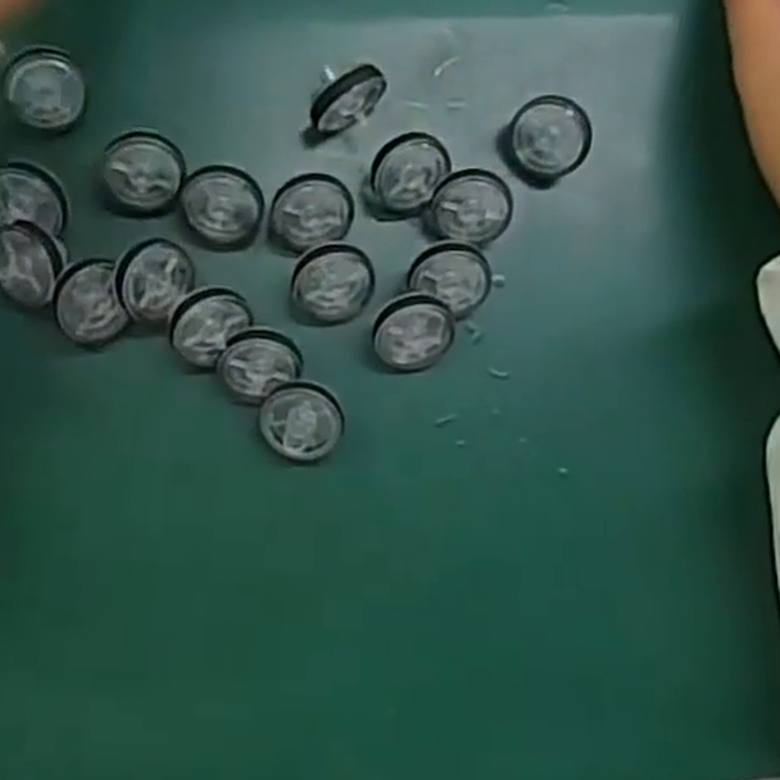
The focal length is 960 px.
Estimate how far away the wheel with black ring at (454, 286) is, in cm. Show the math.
Edges: (418, 255), (488, 296)
Real size ≈ 2.5 cm
Size in the image = √((488 − 418)² + (296 − 255)²) = 81 px
Distance from the camera = focal length × real size ÷ size in the image = 960 × 2.5 ÷ 81 = 29.6 cm
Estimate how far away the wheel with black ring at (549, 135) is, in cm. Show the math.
Edges: (548, 94), (548, 186)
Real size ≈ 2.9 cm
Size in the image = 186 − 94 = 92 px
Distance from the camera = focal length × real size ÷ size in the image = 960 × 2.9 ÷ 92 = 30.3 cm
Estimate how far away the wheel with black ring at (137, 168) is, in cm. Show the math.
Edges: (142, 130), (142, 217)
Real size ≈ 2.6 cm
Size in the image = 217 − 130 = 87 px
Distance from the camera = focal length × real size ÷ size in the image = 960 × 2.6 ÷ 87 = 28.7 cm
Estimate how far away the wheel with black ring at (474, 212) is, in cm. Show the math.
Edges: (425, 210), (513, 210)
Real size ≈ 2.7 cm
Size in the image = 513 − 425 = 88 px
Distance from the camera = focal length × real size ÷ size in the image = 960 × 2.7 ÷ 88 = 29.5 cm
